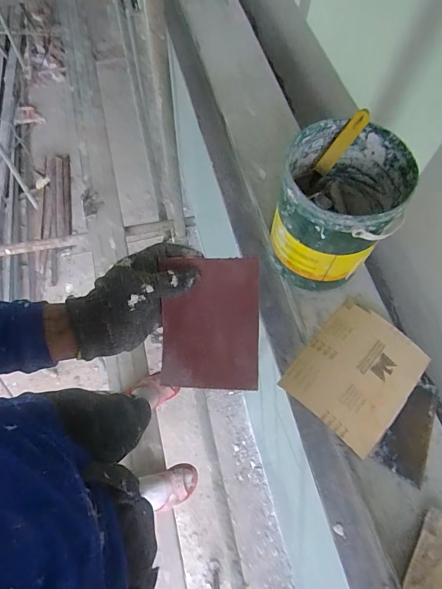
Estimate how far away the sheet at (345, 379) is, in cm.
57.7
